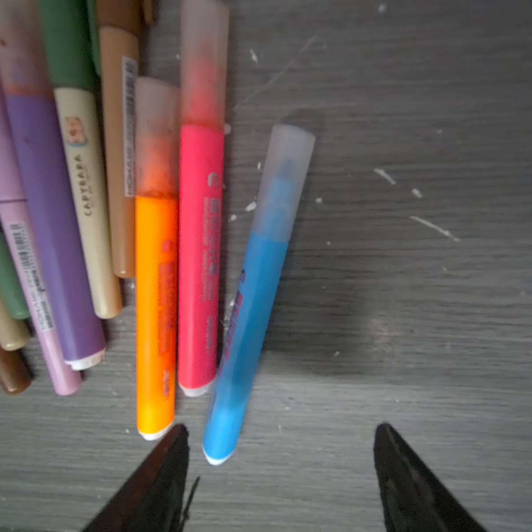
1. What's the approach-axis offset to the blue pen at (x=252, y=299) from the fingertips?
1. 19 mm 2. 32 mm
2
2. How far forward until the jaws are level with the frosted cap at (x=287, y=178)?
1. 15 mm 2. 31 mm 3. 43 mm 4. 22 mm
3
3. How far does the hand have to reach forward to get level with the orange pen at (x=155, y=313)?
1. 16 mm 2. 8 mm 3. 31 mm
3
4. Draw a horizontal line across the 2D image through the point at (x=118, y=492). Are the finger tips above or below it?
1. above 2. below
1
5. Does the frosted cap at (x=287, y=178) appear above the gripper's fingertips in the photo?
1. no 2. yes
2
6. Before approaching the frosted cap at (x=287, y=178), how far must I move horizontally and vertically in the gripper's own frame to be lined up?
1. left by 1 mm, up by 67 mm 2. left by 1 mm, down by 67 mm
1
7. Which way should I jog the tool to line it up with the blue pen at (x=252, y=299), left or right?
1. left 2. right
1
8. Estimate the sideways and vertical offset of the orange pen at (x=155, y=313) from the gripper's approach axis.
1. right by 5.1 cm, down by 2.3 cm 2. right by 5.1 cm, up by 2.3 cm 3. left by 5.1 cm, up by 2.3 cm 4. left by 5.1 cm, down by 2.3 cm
3
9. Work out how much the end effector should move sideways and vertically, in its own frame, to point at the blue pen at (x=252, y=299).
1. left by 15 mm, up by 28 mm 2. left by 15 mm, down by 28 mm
1
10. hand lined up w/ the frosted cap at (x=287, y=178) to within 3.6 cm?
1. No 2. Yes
1
